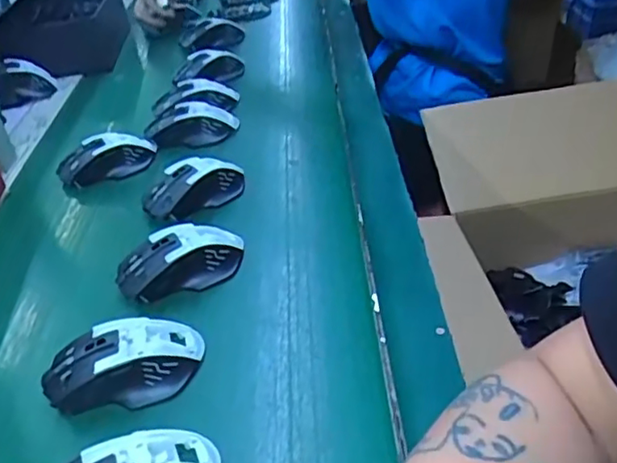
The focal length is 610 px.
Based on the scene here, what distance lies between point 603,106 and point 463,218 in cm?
36.6

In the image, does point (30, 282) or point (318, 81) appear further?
point (318, 81)

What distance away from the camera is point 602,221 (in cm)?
83.9

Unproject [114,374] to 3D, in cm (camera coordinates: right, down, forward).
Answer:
(-13.8, 10.2, 43.4)

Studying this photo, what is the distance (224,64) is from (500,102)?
40.5 centimetres

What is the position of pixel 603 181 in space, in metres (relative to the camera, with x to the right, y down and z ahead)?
(0.550, -0.092, 1.137)

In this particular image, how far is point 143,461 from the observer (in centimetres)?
37.4

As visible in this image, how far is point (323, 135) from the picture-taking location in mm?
737

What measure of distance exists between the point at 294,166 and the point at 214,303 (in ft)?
0.73

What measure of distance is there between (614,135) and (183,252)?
2.770ft

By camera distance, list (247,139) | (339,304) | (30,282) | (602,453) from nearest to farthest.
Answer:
(602,453) < (339,304) < (30,282) < (247,139)

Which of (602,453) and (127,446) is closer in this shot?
(602,453)

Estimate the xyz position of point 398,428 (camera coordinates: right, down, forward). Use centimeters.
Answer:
(6.3, 13.7, 42.4)

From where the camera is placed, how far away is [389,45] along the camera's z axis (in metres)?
1.05

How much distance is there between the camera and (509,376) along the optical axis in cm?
34.7

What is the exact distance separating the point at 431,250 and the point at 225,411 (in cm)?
35.2

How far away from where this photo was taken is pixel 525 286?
822 mm

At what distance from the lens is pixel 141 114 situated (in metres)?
0.98

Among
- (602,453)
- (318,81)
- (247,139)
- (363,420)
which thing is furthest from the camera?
(318,81)

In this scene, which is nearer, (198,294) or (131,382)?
(131,382)

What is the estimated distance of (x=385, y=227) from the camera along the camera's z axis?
0.58 m

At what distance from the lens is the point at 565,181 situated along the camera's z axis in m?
1.13

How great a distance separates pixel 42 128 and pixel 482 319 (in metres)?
0.62
